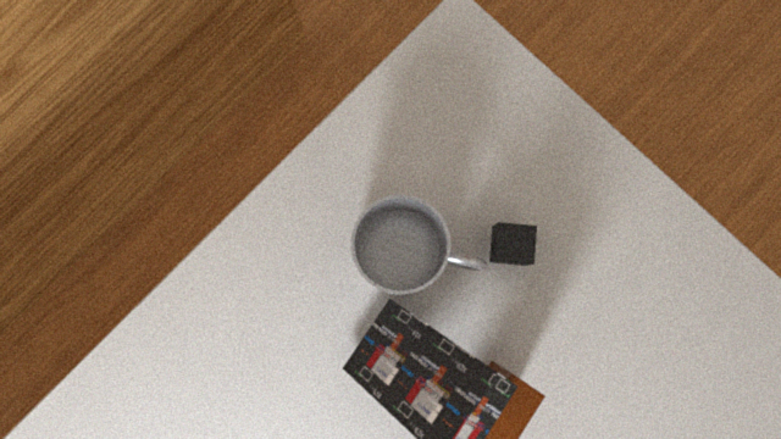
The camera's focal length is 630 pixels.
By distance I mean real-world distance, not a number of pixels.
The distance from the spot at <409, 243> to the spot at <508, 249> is 0.093 m.
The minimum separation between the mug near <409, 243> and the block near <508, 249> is 0.011 m.
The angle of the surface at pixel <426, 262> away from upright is 90°.
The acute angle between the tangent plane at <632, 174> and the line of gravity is 90°.
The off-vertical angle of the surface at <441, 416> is 42°.
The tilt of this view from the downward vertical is 7°.
